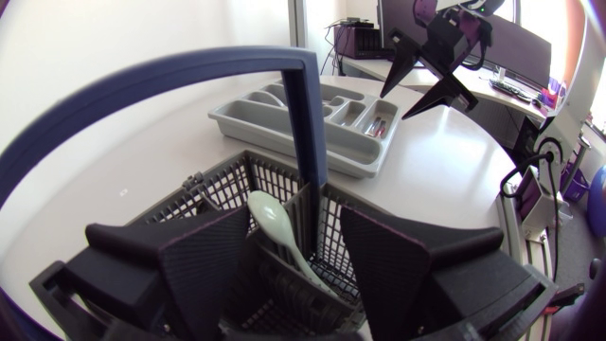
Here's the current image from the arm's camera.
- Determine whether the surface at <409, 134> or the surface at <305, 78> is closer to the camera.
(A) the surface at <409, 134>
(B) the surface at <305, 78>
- B
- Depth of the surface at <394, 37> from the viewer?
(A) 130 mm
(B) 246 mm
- B
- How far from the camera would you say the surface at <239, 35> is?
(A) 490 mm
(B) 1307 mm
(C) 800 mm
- C
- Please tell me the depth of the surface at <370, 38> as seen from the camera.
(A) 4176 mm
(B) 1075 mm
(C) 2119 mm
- B
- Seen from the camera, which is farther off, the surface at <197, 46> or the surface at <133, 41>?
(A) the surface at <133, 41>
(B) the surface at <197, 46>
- B
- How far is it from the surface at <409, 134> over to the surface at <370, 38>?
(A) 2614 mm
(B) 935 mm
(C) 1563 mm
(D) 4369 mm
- B
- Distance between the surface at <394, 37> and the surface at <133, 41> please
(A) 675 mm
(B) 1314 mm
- A
